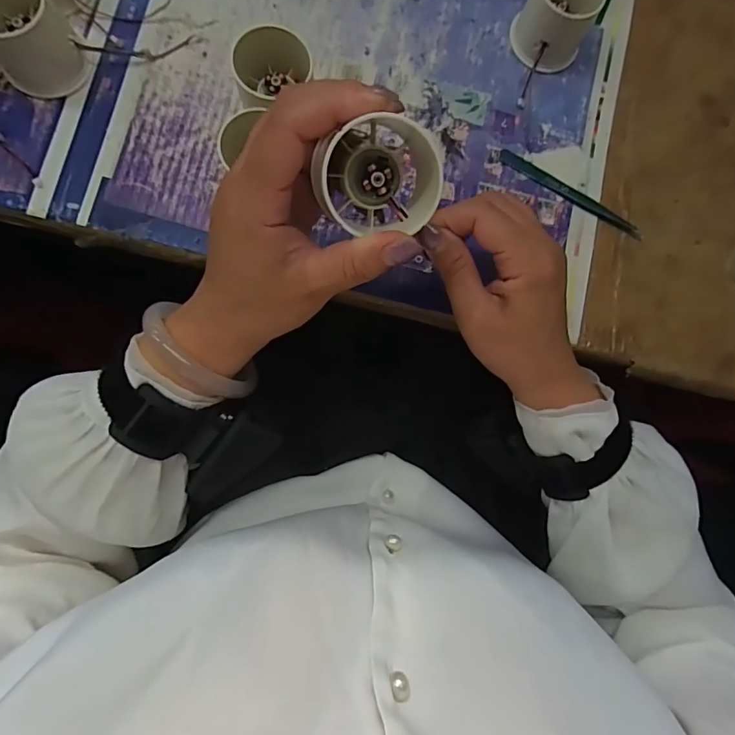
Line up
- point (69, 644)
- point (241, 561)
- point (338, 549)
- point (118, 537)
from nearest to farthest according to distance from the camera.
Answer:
point (69, 644) → point (241, 561) → point (338, 549) → point (118, 537)

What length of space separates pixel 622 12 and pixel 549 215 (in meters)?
0.191

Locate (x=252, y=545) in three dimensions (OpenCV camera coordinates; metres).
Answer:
(-0.054, 0.086, 0.228)

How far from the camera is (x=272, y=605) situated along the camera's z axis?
209 millimetres

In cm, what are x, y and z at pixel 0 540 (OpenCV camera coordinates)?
(-18.1, 8.6, 24.6)

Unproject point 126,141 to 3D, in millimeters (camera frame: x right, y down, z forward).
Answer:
(-166, -159, 329)

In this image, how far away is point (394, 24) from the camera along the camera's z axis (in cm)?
34.3

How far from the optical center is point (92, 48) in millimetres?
327

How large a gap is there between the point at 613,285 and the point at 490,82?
187 mm

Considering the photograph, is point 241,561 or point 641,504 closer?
point 241,561

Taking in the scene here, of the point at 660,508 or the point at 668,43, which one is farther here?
the point at 668,43

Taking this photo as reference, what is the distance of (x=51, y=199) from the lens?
0.324 meters

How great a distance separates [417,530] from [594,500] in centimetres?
11.1

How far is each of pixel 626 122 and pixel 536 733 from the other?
0.409 metres

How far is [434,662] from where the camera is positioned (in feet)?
0.648

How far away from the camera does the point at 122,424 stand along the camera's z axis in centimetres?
25.1

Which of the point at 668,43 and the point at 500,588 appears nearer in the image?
the point at 500,588

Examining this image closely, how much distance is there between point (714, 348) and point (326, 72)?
1.205 ft

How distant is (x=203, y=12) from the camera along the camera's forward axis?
0.337m

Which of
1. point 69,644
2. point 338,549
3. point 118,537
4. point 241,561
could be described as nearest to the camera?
point 69,644

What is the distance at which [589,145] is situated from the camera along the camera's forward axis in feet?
1.133

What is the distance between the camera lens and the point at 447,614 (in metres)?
0.216

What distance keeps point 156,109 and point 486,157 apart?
0.243 metres
